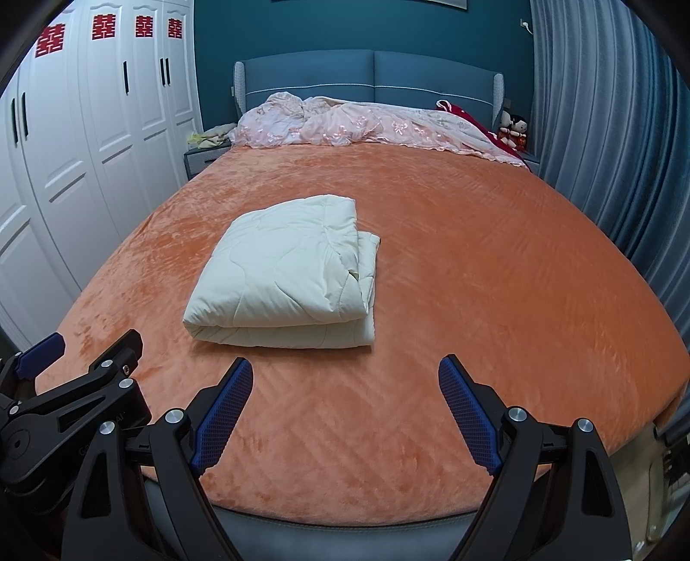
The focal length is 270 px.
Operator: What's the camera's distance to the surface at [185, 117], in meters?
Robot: 1.457 m.
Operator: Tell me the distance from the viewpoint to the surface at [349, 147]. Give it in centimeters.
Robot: 117.1 cm.
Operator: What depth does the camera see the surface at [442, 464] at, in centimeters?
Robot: 23.9 cm.
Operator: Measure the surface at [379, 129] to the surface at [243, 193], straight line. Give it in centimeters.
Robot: 87.7 cm.
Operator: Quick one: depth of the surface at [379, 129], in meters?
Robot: 1.238 m.
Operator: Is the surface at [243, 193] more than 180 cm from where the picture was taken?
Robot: No.
